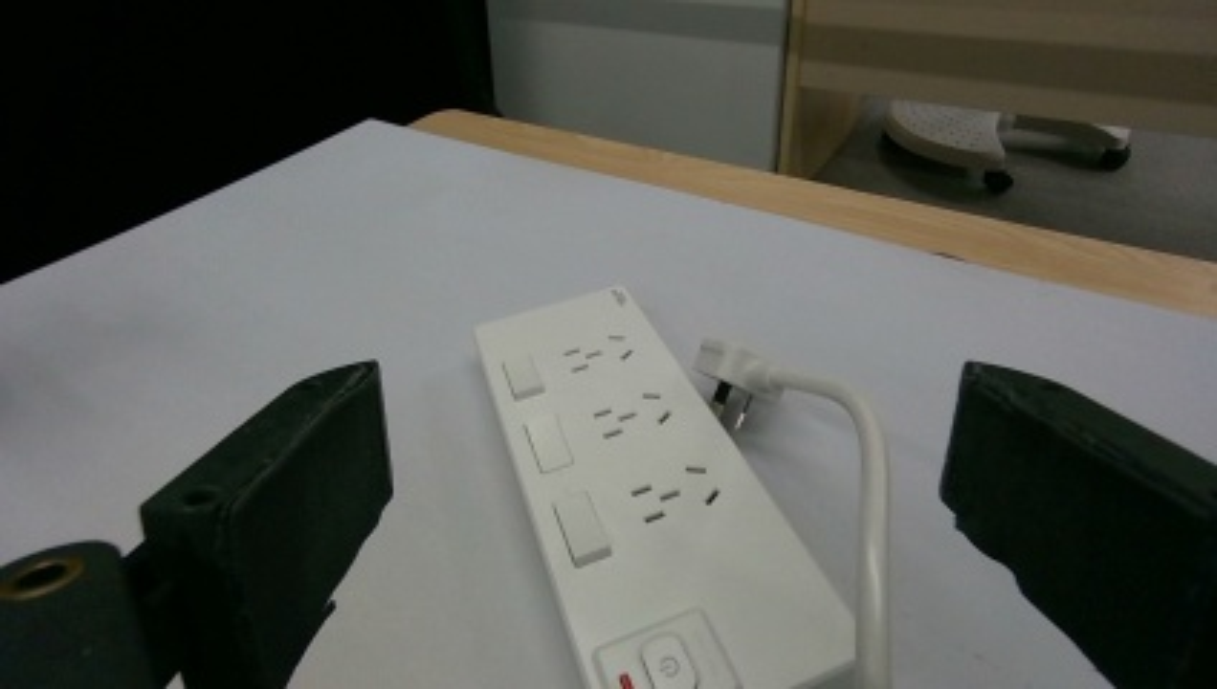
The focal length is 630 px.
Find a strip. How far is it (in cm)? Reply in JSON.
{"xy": [632, 475], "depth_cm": 24.3}
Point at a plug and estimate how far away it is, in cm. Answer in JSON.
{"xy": [719, 388], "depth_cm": 27.8}
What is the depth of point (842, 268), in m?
0.38
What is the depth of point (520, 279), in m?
0.40
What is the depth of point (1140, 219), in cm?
141.6
